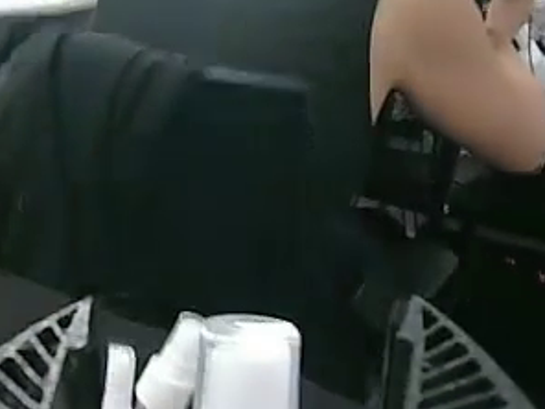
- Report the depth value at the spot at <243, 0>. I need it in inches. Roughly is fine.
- 32 inches.
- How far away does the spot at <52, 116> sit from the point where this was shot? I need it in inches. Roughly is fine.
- 29 inches.
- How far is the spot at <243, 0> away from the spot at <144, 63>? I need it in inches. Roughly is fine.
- 6 inches.
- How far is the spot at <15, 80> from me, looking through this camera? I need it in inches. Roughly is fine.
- 29 inches.
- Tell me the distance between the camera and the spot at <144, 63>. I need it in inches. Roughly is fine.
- 29 inches.
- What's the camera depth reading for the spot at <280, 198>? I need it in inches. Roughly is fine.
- 31 inches.
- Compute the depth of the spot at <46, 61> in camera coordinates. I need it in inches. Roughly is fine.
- 29 inches.
